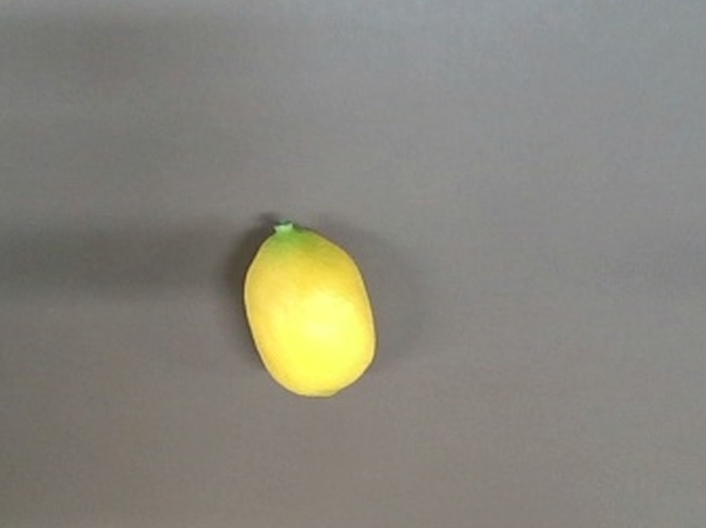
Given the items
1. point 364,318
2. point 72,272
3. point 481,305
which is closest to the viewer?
point 364,318

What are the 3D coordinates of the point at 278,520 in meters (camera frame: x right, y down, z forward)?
(-0.045, 0.154, 0.480)

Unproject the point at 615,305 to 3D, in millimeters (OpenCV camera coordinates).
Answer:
(144, 23, 450)

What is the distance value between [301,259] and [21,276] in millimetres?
152

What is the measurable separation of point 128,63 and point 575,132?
0.733ft

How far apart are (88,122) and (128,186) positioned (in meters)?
0.037

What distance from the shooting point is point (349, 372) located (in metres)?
0.388

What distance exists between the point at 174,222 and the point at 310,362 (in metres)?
0.103

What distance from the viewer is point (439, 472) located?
478 mm

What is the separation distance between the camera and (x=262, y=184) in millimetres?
408

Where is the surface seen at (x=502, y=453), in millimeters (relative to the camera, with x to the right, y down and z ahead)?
(87, 112, 478)

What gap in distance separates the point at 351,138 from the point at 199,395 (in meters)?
0.165

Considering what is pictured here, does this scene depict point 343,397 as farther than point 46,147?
Yes

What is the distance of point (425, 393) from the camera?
459 mm

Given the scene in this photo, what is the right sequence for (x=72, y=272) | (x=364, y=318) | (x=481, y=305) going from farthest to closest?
1. (x=481, y=305)
2. (x=72, y=272)
3. (x=364, y=318)

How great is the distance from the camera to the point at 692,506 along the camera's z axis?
504mm

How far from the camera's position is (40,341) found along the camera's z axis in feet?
1.397

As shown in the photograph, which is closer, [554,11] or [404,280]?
[554,11]

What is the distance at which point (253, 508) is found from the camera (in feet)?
1.560

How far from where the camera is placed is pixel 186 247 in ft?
1.364

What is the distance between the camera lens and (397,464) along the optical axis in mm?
474

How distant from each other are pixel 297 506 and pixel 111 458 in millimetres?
112
